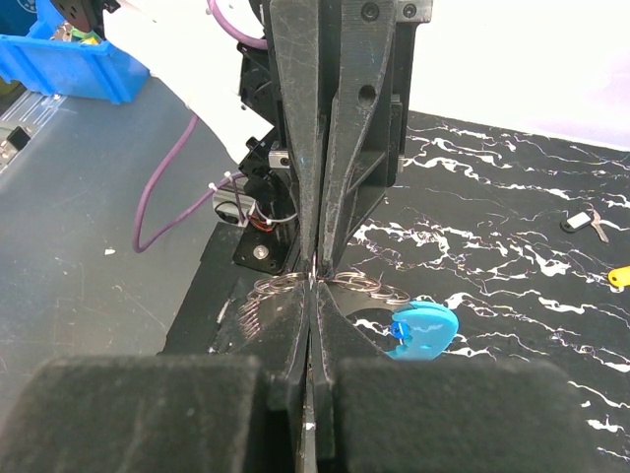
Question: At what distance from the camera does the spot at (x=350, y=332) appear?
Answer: 9.4 cm

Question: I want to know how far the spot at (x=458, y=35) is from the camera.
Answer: 57.0 cm

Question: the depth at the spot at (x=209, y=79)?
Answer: 38.3 cm

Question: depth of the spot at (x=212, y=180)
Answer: 58.4 cm

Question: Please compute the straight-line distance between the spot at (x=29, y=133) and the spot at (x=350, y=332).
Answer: 77.2 cm

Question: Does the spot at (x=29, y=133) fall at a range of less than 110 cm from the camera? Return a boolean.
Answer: true

